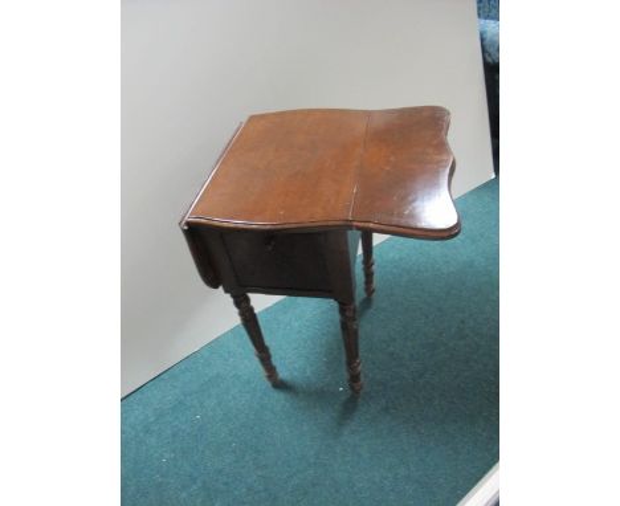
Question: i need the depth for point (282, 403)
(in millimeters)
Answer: Looks like 2098 mm.

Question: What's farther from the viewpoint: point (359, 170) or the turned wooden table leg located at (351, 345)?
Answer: I think the turned wooden table leg located at (351, 345).

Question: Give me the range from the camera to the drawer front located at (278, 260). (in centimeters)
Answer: Roughly 158.2 cm.

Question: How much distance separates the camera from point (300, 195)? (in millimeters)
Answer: Point (300, 195) sits about 1412 mm away.

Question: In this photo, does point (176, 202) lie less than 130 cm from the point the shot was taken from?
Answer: Nope

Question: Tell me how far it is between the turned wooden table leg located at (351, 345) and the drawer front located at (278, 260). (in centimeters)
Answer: 44.9 cm

